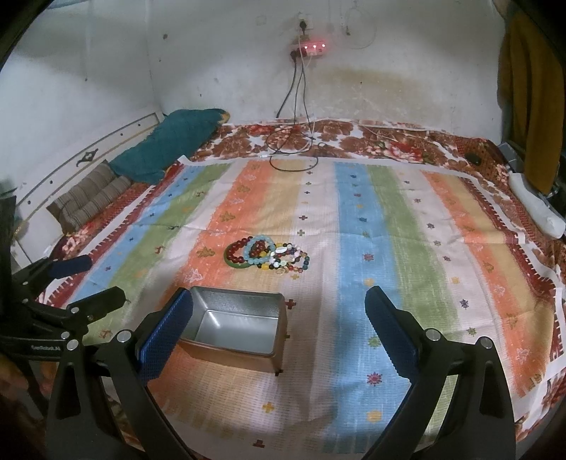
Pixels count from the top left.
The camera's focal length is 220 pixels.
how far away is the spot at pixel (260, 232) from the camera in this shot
48.0 centimeters.
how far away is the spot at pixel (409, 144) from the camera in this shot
78.3 centimeters.
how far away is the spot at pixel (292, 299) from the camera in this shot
34.3 centimeters.
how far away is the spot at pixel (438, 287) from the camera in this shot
31.5 centimeters.
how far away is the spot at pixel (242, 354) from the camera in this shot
21.6 centimeters.
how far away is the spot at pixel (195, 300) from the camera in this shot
29.7 centimeters.
